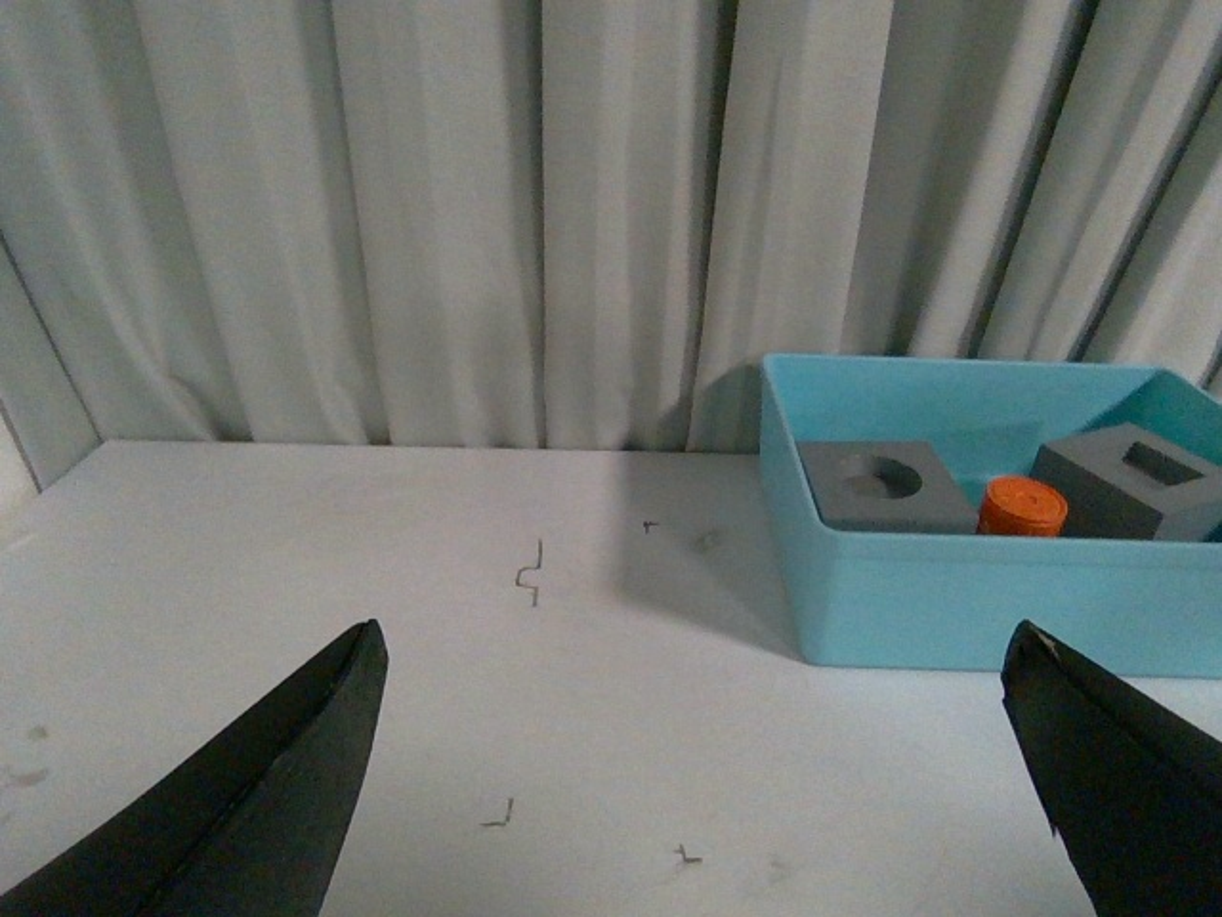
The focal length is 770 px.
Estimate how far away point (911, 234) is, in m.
0.556
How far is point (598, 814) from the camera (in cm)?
36.5
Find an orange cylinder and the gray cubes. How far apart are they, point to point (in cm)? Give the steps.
Orange cylinder: at (1026, 505), depth ≈ 45.0 cm
Gray cubes: at (881, 486), depth ≈ 48.9 cm
Difference in the image plane ≈ 7.4 cm
Depth difference = 48.9 - 45.0 = 3.9 cm
Straight-line distance = sqrt(difference in the image plane^2 + depth difference^2) = sqrt(7.4^2 + 3.9^2) = 8.4 cm
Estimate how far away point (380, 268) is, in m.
0.555
